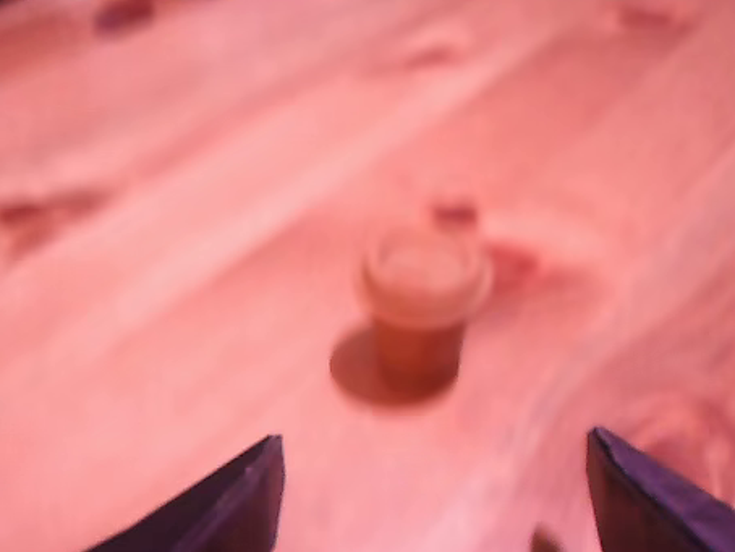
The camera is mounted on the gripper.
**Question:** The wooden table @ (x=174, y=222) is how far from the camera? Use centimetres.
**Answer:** about 22.4 centimetres

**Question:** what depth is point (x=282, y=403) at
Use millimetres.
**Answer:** about 175 millimetres

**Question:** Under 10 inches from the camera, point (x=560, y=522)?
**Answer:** yep

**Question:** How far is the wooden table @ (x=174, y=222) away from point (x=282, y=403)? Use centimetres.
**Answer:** about 7.8 centimetres

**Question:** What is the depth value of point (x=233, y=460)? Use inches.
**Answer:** about 4.7 inches

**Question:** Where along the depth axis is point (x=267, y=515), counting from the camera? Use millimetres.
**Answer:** about 121 millimetres

